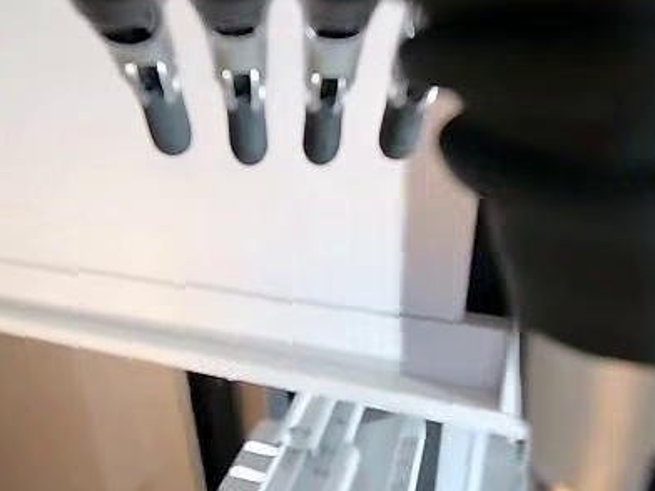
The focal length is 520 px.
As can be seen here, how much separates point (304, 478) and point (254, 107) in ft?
1.12

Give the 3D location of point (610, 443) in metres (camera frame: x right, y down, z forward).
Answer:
(0.042, 0.029, 0.076)

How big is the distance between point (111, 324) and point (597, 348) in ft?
1.53

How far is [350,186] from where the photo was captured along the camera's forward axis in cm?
35.8

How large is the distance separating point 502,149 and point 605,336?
28 mm

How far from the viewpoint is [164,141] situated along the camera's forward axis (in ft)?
0.56

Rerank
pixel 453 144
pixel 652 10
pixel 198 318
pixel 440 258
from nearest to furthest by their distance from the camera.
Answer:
1. pixel 652 10
2. pixel 453 144
3. pixel 440 258
4. pixel 198 318

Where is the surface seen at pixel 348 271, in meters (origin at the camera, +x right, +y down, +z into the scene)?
(0.015, 0.019, 0.383)

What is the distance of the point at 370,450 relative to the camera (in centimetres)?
45.2

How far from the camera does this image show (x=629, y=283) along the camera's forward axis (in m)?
0.06

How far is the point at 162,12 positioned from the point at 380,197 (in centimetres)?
24.4

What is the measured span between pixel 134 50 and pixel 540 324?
11.0 centimetres

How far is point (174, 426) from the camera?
62.1cm

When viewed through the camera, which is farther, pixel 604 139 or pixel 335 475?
pixel 335 475

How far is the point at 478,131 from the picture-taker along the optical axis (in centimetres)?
6.7

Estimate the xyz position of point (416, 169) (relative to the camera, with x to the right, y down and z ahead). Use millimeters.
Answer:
(55, -47, 340)

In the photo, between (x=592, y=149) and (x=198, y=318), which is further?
(x=198, y=318)

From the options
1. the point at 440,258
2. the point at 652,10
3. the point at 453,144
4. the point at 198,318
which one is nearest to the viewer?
the point at 652,10

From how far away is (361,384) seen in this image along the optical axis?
391 millimetres

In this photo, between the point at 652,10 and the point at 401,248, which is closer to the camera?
the point at 652,10

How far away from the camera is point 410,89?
152 mm

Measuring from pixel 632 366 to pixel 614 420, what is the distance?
10 millimetres

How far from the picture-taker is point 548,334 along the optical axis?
0.07 meters
